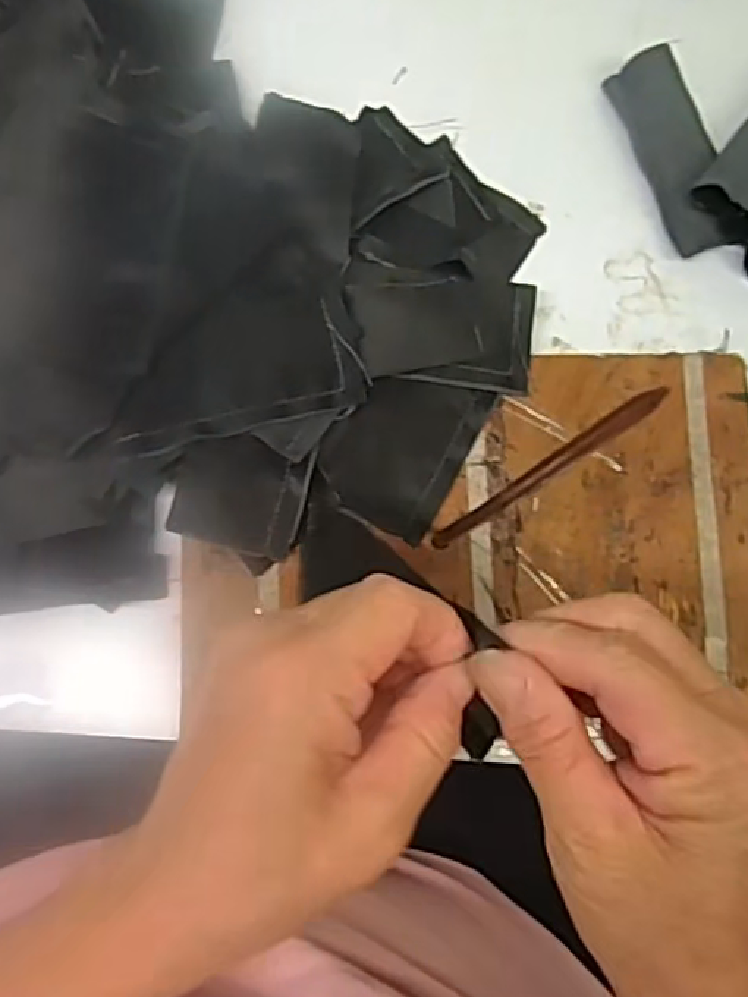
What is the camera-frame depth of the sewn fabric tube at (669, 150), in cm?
42.4
